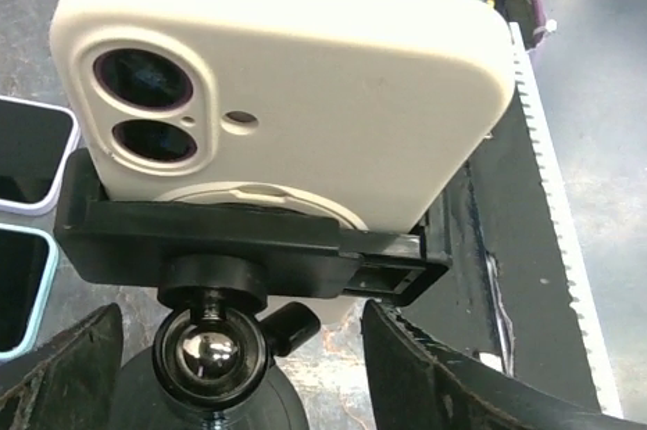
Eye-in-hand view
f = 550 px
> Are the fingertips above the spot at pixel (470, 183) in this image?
No.
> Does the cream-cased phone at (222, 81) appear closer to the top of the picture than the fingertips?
Yes.
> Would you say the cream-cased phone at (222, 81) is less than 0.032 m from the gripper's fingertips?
No.
